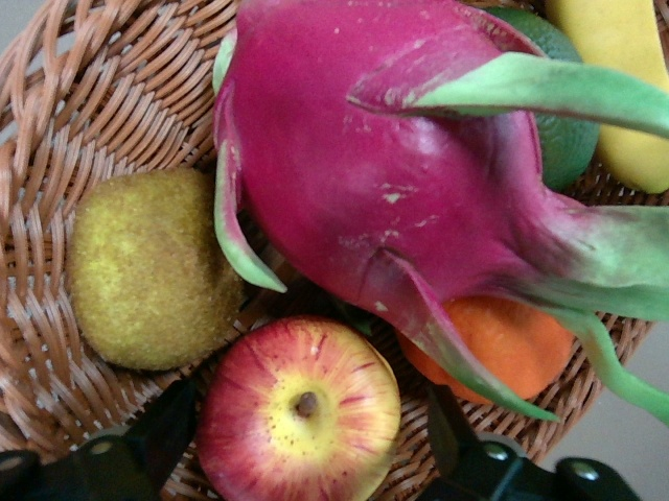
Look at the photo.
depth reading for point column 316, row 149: 103 mm.
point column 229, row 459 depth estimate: 122 mm.
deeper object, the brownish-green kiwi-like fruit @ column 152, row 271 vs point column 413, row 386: Point column 413, row 386.
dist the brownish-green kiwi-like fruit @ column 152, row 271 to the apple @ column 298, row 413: 63 mm.
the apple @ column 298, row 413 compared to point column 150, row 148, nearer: The apple @ column 298, row 413.
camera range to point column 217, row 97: 127 mm.
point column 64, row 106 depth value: 120 mm.
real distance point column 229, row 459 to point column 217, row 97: 112 mm.
